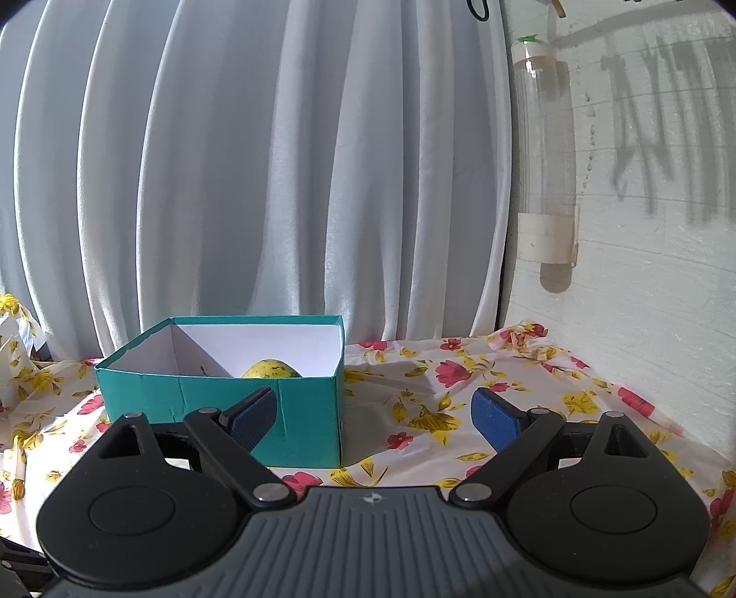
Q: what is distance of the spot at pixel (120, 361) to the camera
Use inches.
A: 13.7 inches
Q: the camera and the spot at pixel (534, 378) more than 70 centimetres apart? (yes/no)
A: No
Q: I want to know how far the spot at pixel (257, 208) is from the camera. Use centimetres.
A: 54.9 centimetres
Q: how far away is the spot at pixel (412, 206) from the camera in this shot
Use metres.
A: 0.601 metres
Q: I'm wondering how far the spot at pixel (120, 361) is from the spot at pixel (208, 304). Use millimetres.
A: 229 millimetres
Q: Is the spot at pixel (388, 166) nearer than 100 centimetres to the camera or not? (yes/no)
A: Yes
